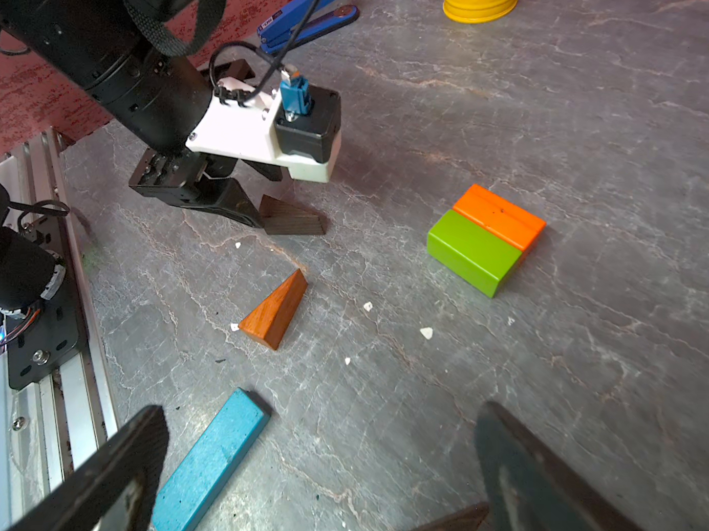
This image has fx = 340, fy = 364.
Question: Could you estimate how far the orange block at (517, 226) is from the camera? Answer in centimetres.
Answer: 25.6cm

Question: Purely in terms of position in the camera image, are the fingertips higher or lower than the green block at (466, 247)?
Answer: lower

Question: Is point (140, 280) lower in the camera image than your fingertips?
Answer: no

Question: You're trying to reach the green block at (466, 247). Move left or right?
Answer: right

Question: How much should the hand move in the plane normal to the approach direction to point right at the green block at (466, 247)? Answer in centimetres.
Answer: right by 11.1cm / down by 3.7cm

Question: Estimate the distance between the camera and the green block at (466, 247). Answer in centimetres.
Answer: 25.7cm

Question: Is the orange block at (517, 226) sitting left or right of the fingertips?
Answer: right

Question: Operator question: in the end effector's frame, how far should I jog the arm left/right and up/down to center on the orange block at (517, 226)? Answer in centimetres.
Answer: right by 14.8cm / down by 2.3cm

